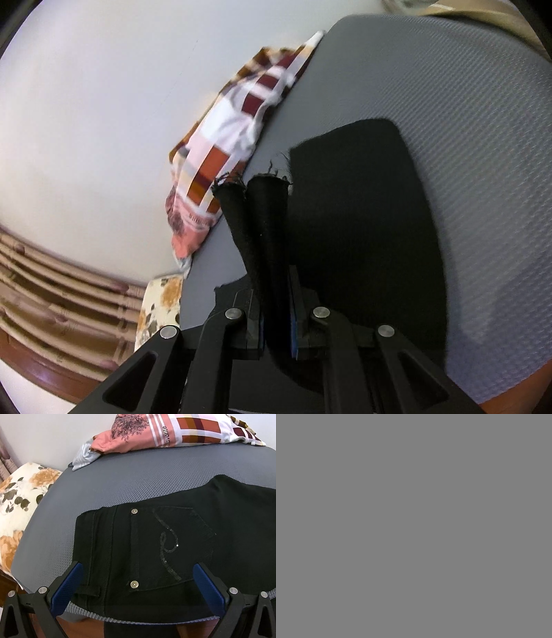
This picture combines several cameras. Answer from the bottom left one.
Estimate how far from the lens the black jeans at pixel x=200, y=533 is. Answer: Estimated at 17.8 cm.
Estimate how far from the lens the surface at x=63, y=443 is. Answer: Estimated at 53.4 cm.
Estimate how far from the lens the surface at x=161, y=486 is. Answer: Estimated at 28.5 cm.
Estimate how far from the lens the surface at x=86, y=512 is. Answer: Estimated at 22.6 cm.
Estimate how far from the lens the surface at x=127, y=612 is. Answer: Estimated at 13.1 cm.
Estimate how far from the lens the surface at x=173, y=599 is. Answer: Estimated at 13.5 cm.
How far away from the viewer does the surface at x=98, y=465 sit? Answer: Somewhere near 45.9 cm.
What's the camera's distance to the surface at x=206, y=573? Answer: Roughly 8.9 cm.
